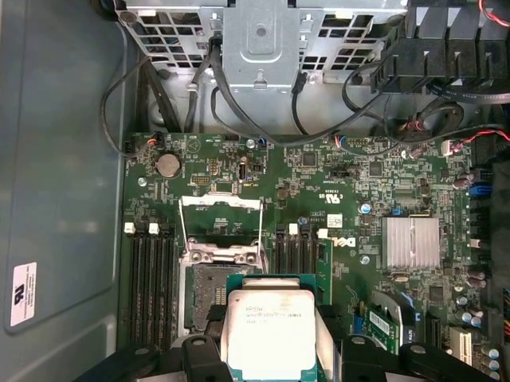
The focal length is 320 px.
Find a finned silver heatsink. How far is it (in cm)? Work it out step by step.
Position in the image: (410, 243)
Opposite edges: (382, 243), (439, 243)
Size in the image = 439 - 382 = 57 px
Real size: about 4.6 cm
Depth = focal length * real size / size in the image = 320 * 4.6 / 57 = 25.8 cm
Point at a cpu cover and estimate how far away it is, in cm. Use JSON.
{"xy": [221, 253], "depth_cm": 26.4}
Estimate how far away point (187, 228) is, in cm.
27.4
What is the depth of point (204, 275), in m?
0.268
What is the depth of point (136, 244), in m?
0.269
